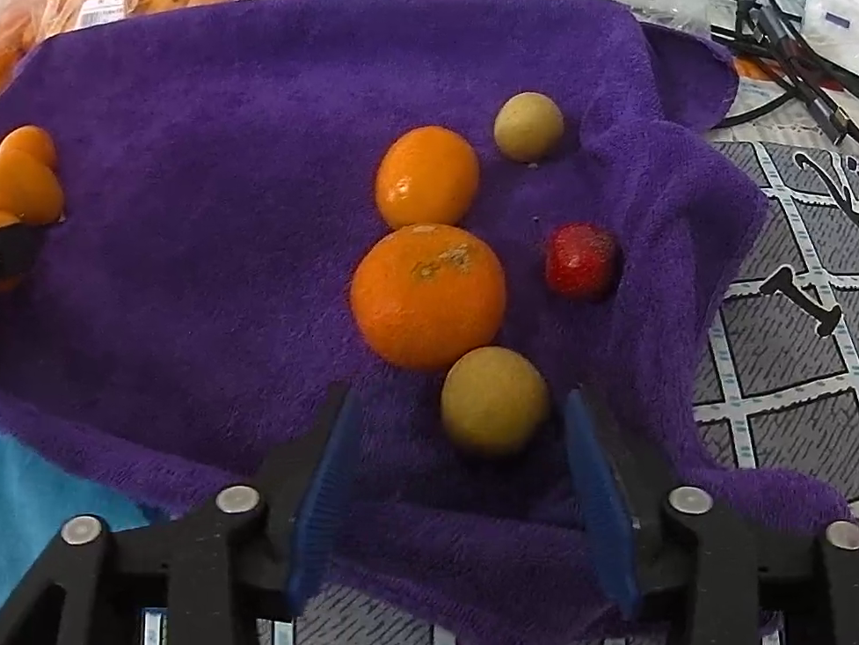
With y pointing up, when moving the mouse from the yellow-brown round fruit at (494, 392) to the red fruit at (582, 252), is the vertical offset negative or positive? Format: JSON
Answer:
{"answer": "positive"}
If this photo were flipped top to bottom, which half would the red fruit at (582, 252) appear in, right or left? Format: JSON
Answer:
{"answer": "right"}
